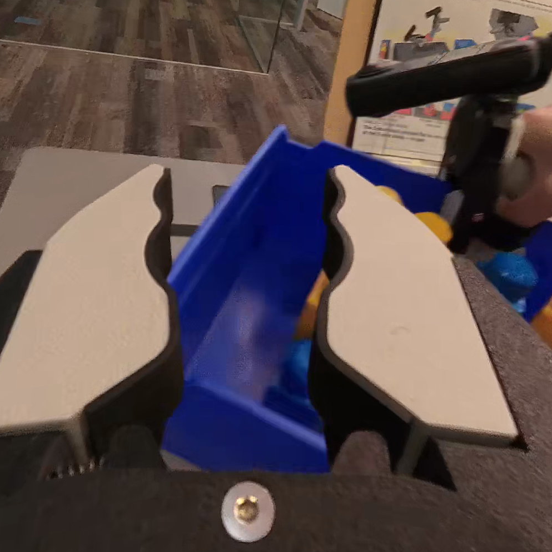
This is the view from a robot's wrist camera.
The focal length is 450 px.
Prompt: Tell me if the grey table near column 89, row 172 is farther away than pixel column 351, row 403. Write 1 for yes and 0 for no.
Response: 1

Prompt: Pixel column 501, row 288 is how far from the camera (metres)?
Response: 0.303 metres

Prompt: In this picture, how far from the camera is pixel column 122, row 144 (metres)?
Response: 1.908 metres

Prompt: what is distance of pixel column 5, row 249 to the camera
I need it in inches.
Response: 19.2 inches

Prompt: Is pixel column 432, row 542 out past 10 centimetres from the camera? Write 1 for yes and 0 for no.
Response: 0

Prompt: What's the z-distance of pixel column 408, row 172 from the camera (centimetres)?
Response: 34.0 centimetres

